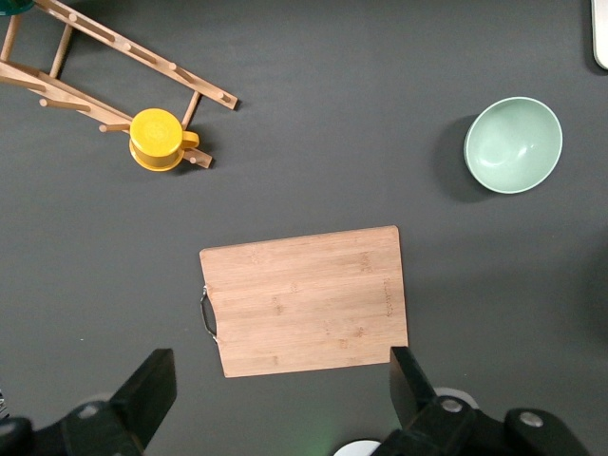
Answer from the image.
Q1. What depth would a depth sensor at the camera report for the spot at x=555, y=123? (Unit: mm)
A1. 518

Q2. How far does the camera sit from the spot at x=224, y=393? (Unit: mm)
A2. 683

Q3. Report the depth value at the spot at x=464, y=225. (Unit: mm)
A3. 603

Q4. depth of the spot at x=430, y=350
(Unit: mm)
A4. 647

Q5. Range to the spot at x=414, y=46? (Unit: mm)
A5. 553

